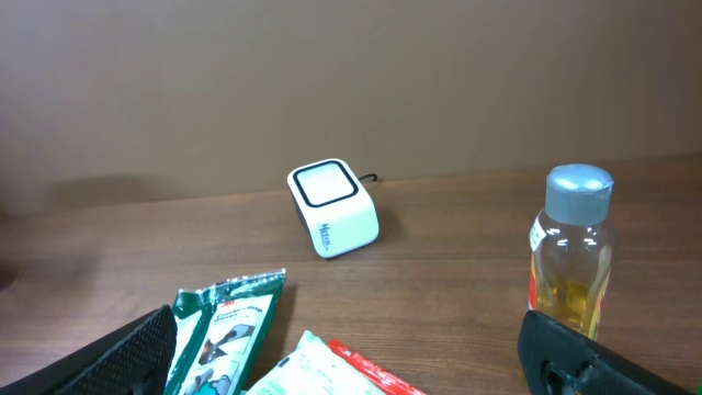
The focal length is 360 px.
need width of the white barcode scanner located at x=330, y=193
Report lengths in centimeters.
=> 9.0 centimeters, roughly.
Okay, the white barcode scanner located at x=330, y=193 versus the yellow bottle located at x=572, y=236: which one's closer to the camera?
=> The yellow bottle.
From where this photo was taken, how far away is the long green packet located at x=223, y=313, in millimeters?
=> Roughly 358 millimeters from the viewpoint.
